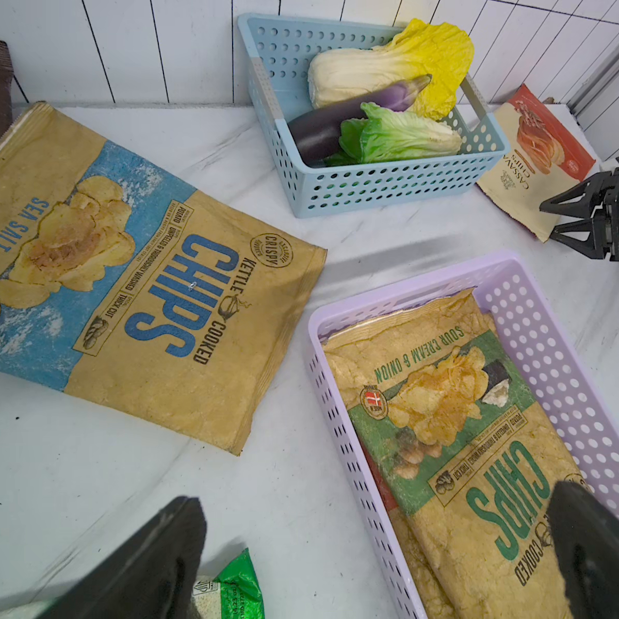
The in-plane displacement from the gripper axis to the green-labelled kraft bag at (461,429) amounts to 4.0 inches right and 6.1 inches down.
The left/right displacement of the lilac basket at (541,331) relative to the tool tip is 7.7 inches right.
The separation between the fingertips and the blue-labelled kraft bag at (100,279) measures 11.7 inches.
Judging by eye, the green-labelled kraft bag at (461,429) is 13.0 inches from the camera.
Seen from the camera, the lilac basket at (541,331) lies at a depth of 14.5 inches.
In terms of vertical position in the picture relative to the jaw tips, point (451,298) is further up.
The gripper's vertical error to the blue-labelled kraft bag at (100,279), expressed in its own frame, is 0.8 inches down.
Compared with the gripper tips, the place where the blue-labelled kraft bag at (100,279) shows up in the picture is higher.
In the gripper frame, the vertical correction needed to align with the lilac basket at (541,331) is 3.8 inches down.
